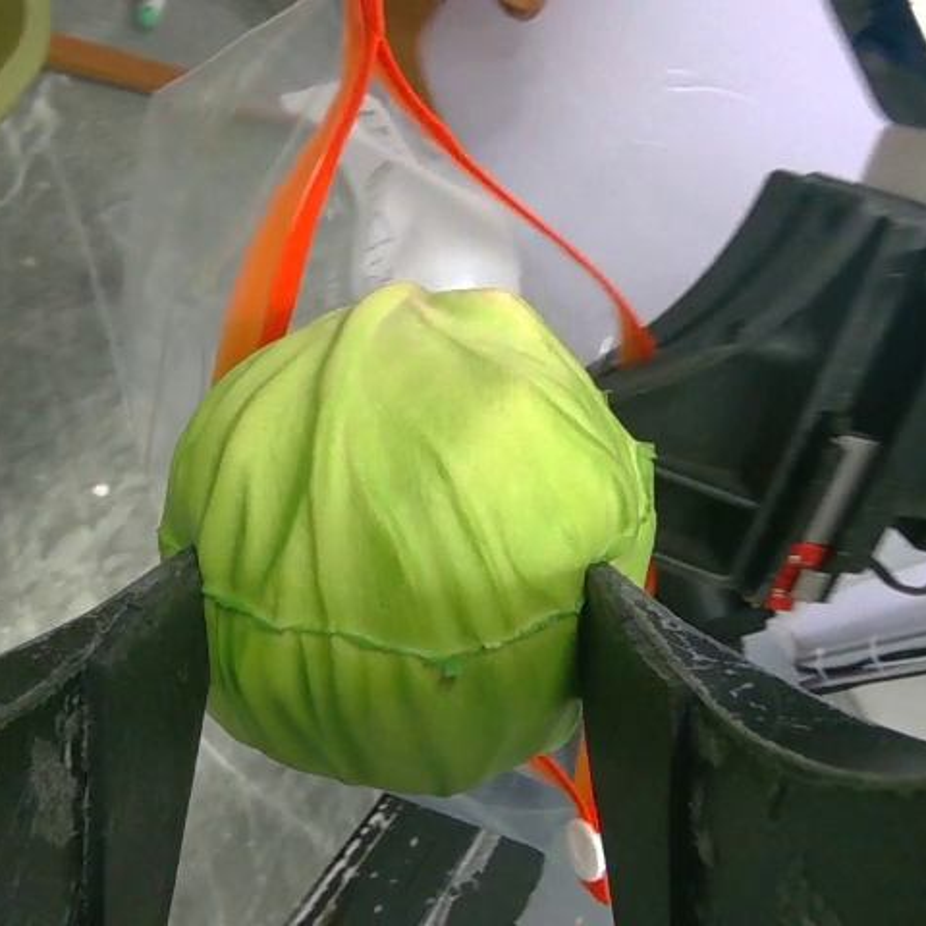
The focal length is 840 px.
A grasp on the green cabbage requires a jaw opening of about 69 mm.
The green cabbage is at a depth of 125 mm.
